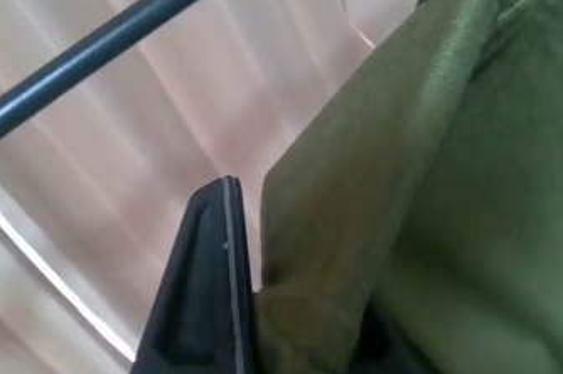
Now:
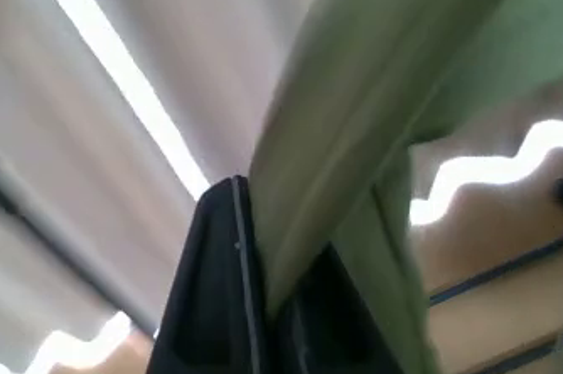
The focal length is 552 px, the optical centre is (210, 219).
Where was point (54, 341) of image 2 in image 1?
out of view
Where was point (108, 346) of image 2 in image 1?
out of view
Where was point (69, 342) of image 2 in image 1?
out of view
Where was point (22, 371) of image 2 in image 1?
out of view
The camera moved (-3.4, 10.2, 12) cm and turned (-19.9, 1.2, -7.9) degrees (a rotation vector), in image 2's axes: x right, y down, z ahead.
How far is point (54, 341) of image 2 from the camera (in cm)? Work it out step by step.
Match in image 1: out of view, so can't triangulate
Depth ≈ 105.4 cm
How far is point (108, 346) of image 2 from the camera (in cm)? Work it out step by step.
Match in image 1: out of view, so can't triangulate
Depth ≈ 113.2 cm
